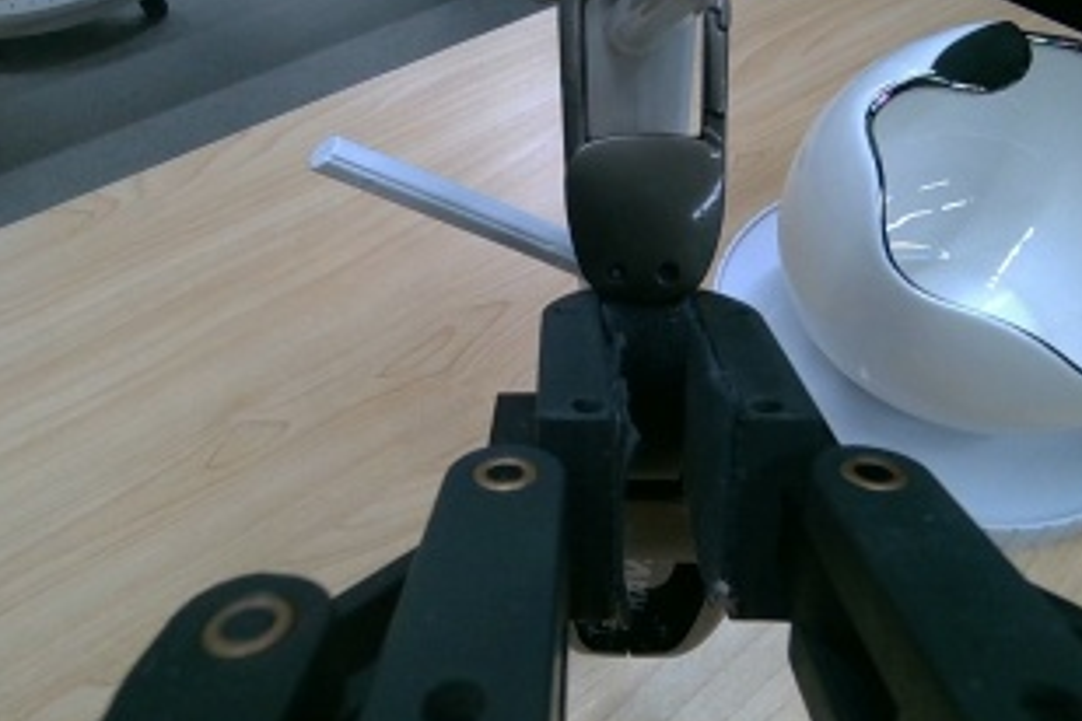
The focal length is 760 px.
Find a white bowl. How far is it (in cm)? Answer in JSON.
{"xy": [1006, 204], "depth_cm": 28.5}
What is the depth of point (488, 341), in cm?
30.8
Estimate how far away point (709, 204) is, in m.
0.095
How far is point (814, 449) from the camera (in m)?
0.078
